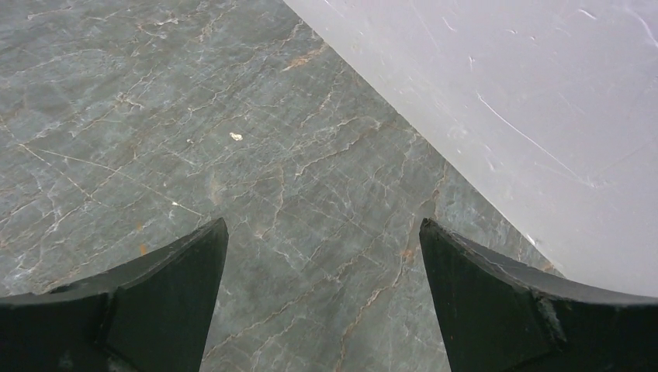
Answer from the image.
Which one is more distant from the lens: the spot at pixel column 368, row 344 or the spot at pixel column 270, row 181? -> The spot at pixel column 270, row 181.
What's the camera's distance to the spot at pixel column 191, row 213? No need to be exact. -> About 22 cm from the camera.
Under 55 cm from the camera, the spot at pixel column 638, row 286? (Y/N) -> Y
